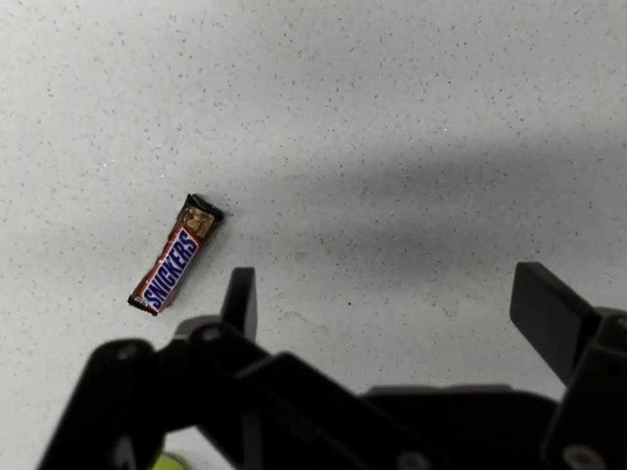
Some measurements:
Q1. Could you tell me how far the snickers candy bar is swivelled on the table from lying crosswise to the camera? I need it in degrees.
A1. 57

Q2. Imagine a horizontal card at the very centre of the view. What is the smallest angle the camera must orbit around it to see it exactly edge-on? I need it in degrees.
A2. 68

